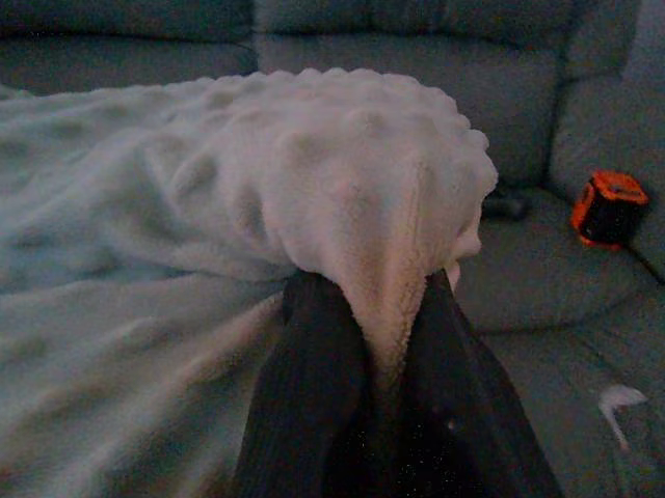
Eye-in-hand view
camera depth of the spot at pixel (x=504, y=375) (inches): 2.4
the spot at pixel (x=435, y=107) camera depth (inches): 5.4
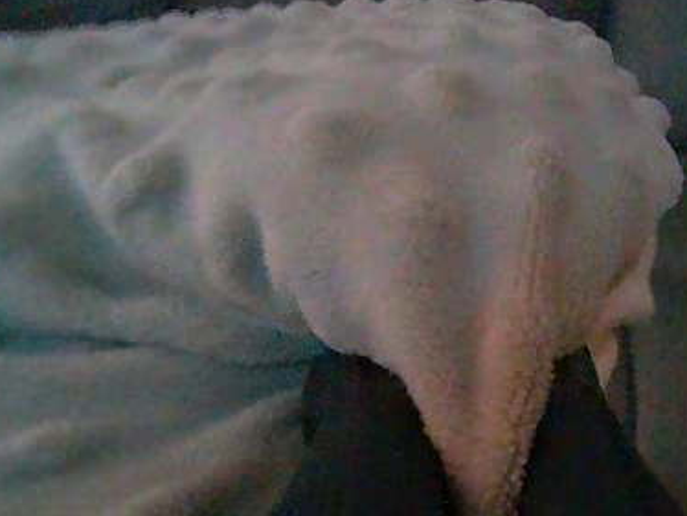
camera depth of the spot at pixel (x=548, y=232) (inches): 3.0
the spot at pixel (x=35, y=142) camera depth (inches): 4.5
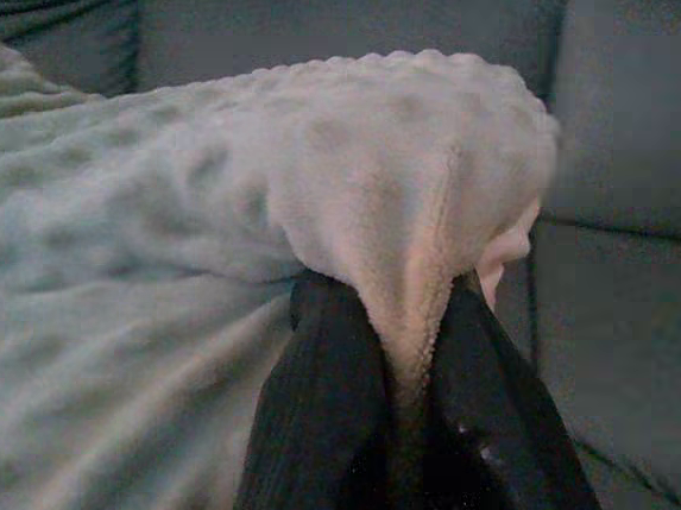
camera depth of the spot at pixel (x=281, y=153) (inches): 3.5
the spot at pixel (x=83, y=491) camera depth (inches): 2.9
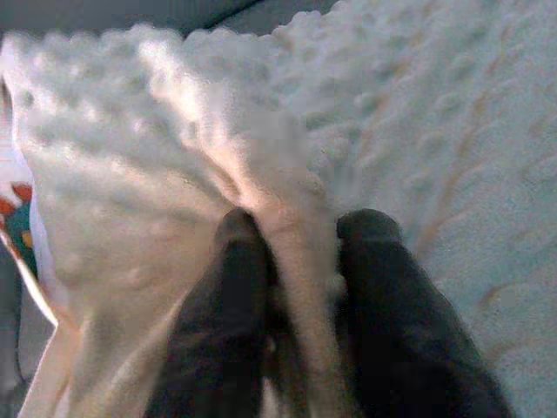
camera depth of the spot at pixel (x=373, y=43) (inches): 5.3
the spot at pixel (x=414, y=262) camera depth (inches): 2.6
